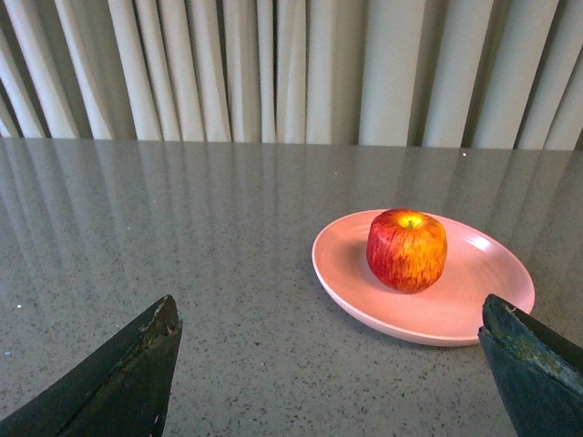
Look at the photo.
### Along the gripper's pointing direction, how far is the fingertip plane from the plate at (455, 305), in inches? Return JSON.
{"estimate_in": 6.4}

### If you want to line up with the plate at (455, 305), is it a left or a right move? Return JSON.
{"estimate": "right"}

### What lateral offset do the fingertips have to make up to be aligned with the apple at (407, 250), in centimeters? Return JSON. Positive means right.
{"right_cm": 8.6}

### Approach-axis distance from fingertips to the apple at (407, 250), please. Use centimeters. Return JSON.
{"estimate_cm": 16.8}

